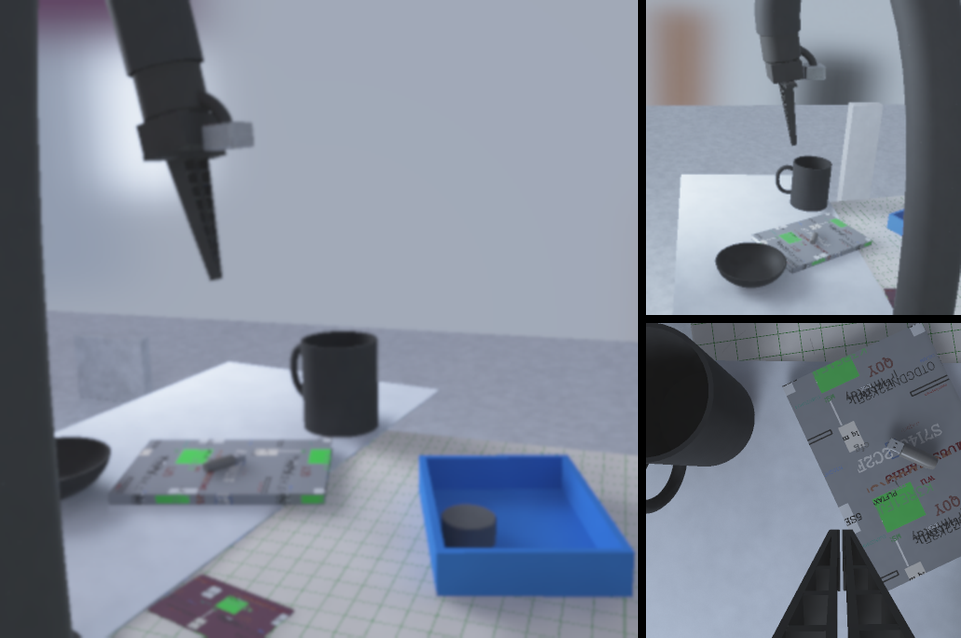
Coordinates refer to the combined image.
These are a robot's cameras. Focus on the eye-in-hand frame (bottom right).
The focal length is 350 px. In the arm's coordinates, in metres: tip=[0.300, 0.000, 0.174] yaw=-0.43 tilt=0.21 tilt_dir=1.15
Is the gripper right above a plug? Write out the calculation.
Plug: at (913, 453)
Where the gripper would land: (840, 503)
Error right in the picture ≈ 0.059 m
Error up in the picture ≈ 0.038 m
Picture right, in the arm's axes = (cos(yaw), sin(yaw)) = (cos(-0.43), sin(-0.43)) = (0.909, -0.417)
Picture up, in the arm's axes = (-sin(yaw), cos(yaw)) = (0.417, 0.909)
Move = error right · picture right + error up · picture up = 0.059 · (0.909, -0.417) + 0.038 · (0.417, 0.909) = (0.069, 0.010) m
Target = tip + move = (0.300, 0.000) + (0.069, 0.010) = (0.369, 0.010) m
Distance to move = √(0.069² + 0.010²) = 0.070 m
Lined up (within 0.02 m)? 0.070 ≥ 0.02, so no
